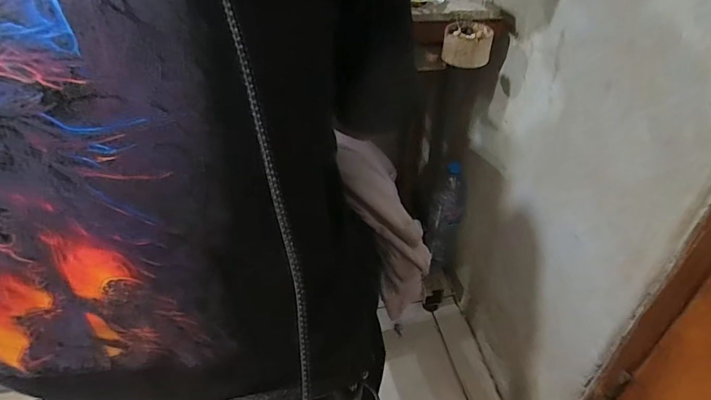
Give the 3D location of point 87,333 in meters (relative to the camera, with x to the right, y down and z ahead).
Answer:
(-0.165, 0.083, 0.258)

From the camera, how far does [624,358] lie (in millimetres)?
524

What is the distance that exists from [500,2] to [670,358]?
2.249 feet

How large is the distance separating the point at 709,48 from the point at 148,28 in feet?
1.555

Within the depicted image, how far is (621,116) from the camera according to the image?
1.594 feet

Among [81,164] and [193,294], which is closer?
[81,164]

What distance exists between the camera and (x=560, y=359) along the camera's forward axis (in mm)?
665

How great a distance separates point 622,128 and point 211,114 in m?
0.489

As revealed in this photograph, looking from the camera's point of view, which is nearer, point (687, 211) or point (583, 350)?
point (687, 211)

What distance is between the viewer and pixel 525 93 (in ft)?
2.365

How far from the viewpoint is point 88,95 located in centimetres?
19.1

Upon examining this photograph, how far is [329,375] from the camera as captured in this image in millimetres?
404

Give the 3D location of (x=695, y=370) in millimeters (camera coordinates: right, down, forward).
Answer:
(370, 185, 414)

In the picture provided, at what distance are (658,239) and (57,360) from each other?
22.73 inches

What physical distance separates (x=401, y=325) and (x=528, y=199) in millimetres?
523

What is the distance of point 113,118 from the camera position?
0.195m

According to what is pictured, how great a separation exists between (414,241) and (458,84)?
2.165 ft

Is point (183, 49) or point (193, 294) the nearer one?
point (183, 49)

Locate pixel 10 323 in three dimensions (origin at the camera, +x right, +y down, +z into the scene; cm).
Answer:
(-20.2, 7.3, 24.7)

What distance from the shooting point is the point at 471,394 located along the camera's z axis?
0.906m

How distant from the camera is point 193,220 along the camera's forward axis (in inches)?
8.71

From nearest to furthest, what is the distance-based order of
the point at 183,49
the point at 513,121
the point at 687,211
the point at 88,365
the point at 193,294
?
the point at 183,49, the point at 193,294, the point at 88,365, the point at 687,211, the point at 513,121

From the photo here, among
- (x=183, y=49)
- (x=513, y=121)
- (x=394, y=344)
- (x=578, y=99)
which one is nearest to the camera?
(x=183, y=49)
